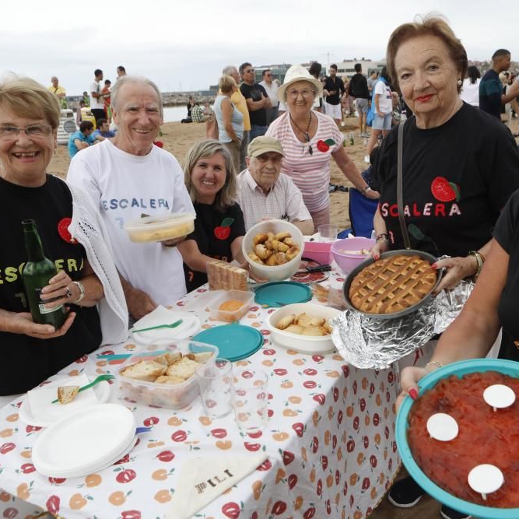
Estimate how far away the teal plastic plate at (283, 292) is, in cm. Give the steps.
Edges: (254, 297), (312, 290)
Actual size ~ 38.5 cm
Size in pixels = sqrt((312 - 254)**2 + (297 - 290)**2) = 58 px
Focal length ~ 430 px
Depth = focal length * actual size / size in pixels = 430 * 38.5 / 58 = 285.4 cm
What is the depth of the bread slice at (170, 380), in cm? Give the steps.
Edges: (155, 379), (185, 380)
Actual size ~ 12.4 cm
Size in pixels = sqrt((185 - 155)**2 + (380 - 379)**2) = 30 px
Depth = focal length * actual size / size in pixels = 430 * 12.4 / 30 = 177.7 cm
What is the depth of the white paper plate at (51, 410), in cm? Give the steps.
Edges: (19, 417), (108, 380)
Actual size ~ 39.9 cm
Size in pixels = sqrt((108 - 19)**2 + (417 - 380)**2) = 96 px
Depth = focal length * actual size / size in pixels = 430 * 39.9 / 96 = 178.7 cm
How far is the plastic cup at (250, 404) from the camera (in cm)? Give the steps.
Edges: (247, 365), (247, 434)
Actual size ~ 27.1 cm
Size in pixels = 434 - 365 = 69 px
Depth = focal length * actual size / size in pixels = 430 * 27.1 / 69 = 168.9 cm
